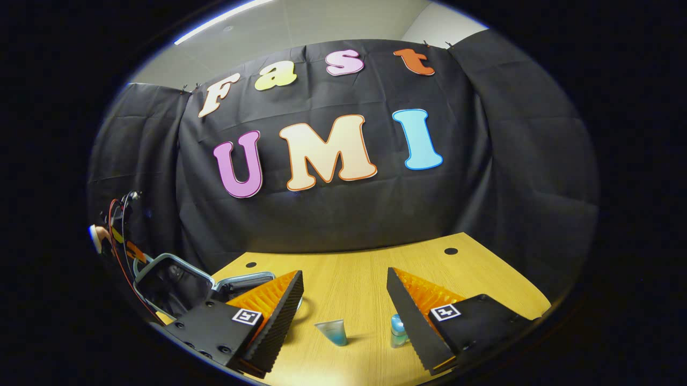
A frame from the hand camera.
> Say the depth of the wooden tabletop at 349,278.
53.7 centimeters
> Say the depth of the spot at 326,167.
69.4 centimeters
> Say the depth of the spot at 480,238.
68.0 centimeters
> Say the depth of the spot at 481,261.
42.7 centimeters
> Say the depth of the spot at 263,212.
74.3 centimeters
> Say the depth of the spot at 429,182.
66.7 centimeters
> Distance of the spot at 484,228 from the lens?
67.0 centimeters
